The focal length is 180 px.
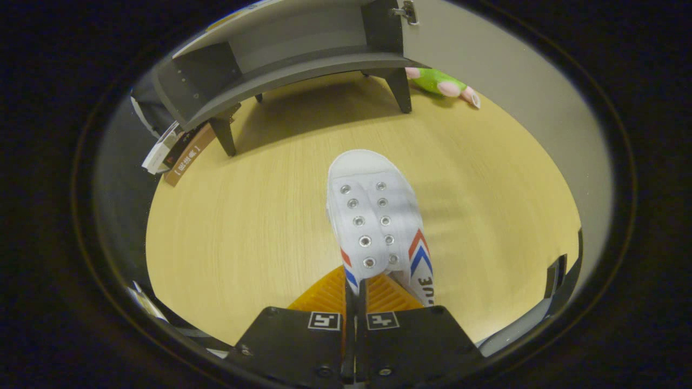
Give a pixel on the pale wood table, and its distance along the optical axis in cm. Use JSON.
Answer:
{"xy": [243, 227], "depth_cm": 20.7}

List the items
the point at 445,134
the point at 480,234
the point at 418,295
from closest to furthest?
the point at 418,295 → the point at 480,234 → the point at 445,134

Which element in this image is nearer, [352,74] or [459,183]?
[459,183]

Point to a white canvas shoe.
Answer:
[373, 216]

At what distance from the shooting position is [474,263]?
148mm

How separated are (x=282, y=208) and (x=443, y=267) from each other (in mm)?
203

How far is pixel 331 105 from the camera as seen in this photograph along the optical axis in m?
0.305

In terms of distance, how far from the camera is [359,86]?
335 mm

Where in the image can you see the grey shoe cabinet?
(281,59)

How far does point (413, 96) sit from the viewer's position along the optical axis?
295 millimetres

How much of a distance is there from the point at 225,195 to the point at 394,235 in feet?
0.869

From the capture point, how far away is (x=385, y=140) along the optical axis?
240 millimetres

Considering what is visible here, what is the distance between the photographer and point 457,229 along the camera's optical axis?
170mm

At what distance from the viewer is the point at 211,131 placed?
326 mm

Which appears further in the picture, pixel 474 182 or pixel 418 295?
pixel 474 182

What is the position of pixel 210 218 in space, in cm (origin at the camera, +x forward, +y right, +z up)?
(22.3, -23.3, -3.2)

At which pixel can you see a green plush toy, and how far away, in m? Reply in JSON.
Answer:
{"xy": [440, 82], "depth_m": 0.232}

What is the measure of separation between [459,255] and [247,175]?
0.318m

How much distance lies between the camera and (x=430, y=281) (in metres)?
0.120

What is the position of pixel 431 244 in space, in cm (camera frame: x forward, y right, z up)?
(16.8, 8.4, -5.2)

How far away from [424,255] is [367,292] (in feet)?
0.191
